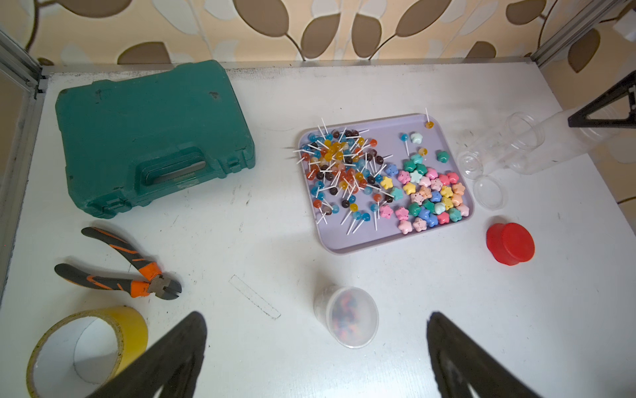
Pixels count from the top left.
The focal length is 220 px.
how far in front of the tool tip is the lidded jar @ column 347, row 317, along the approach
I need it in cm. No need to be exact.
roughly 9 cm
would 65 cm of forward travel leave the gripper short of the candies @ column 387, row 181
no
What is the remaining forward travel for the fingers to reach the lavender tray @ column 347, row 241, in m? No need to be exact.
roughly 0.24 m
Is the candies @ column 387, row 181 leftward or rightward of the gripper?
right
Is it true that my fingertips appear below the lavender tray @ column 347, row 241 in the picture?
yes
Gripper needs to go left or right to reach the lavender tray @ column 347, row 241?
right
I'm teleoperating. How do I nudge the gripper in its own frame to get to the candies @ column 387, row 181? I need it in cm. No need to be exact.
13 cm right, 7 cm down, 31 cm forward
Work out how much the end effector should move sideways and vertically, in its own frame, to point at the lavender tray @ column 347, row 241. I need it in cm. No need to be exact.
5 cm right, 14 cm down
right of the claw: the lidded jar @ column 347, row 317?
yes
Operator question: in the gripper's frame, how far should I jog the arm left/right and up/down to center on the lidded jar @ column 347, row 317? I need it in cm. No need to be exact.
3 cm right, 12 cm down
